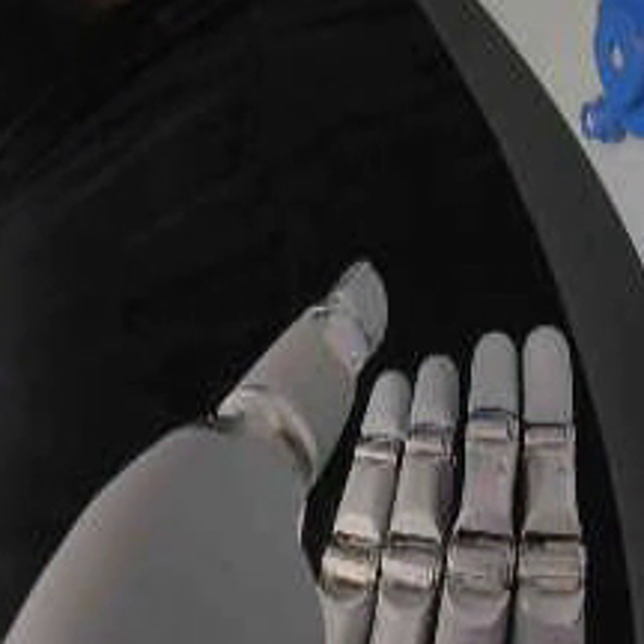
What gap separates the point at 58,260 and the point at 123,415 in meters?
0.533

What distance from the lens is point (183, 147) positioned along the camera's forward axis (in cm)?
99.4

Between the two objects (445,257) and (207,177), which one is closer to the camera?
(445,257)

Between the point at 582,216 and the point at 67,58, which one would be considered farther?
the point at 67,58

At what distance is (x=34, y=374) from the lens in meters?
0.887

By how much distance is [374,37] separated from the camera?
3.099ft

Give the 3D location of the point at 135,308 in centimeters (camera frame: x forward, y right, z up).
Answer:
(84.2, -40.8, 3.9)

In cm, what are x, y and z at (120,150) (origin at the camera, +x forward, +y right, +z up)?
(109.4, -56.8, 43.5)

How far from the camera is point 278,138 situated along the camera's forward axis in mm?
895

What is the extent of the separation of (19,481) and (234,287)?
667mm

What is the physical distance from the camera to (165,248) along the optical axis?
877mm

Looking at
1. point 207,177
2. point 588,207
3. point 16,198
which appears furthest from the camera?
point 16,198

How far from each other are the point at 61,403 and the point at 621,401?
39.74 inches

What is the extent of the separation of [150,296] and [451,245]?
61.0 centimetres

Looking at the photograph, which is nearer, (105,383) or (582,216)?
(582,216)

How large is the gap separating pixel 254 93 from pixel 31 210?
85.1 centimetres

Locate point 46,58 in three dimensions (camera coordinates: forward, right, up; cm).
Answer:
(107.0, -83.8, 75.4)

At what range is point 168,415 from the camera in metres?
0.716

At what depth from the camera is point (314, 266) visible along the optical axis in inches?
29.40

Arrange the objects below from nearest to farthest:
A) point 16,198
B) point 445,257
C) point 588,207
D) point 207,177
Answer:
point 588,207
point 445,257
point 207,177
point 16,198

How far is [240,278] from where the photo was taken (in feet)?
2.569

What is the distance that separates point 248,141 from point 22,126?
95.9cm

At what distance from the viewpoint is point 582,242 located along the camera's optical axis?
27.1 cm
